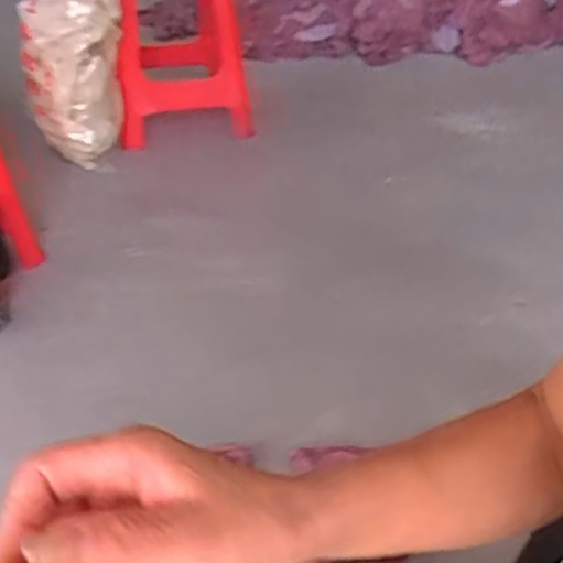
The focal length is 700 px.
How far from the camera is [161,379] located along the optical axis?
113.9 cm

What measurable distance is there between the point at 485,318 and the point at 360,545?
0.983 m

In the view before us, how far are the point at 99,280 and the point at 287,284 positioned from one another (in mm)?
347

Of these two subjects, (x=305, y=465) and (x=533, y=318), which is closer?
(x=305, y=465)

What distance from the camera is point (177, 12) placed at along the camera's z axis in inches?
104.09

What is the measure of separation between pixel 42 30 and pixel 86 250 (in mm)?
496

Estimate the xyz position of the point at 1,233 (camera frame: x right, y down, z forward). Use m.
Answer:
(-0.478, -0.081, 1.226)

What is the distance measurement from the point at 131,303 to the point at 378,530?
1.032 m

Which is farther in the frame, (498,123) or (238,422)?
(498,123)

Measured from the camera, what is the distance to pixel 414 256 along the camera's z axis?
1.397 metres

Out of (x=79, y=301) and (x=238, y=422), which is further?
(x=79, y=301)

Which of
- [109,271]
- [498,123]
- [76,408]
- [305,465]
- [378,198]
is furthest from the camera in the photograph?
[498,123]

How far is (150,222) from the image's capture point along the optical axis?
1505 mm

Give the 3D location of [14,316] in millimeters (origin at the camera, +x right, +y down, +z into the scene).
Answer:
(-443, 60, 1182)

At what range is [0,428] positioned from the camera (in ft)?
3.323

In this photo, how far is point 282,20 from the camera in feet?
8.051

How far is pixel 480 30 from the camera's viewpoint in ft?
7.690

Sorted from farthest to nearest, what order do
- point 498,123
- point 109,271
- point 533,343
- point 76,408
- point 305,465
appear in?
point 498,123 > point 109,271 > point 533,343 > point 76,408 > point 305,465

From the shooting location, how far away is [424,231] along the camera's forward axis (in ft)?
4.855

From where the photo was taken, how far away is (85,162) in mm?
1665

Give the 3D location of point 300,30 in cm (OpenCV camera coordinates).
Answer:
(6.5, -84.3, 240.9)

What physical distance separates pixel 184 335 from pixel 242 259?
0.244 m

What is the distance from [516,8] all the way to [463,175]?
1112 mm
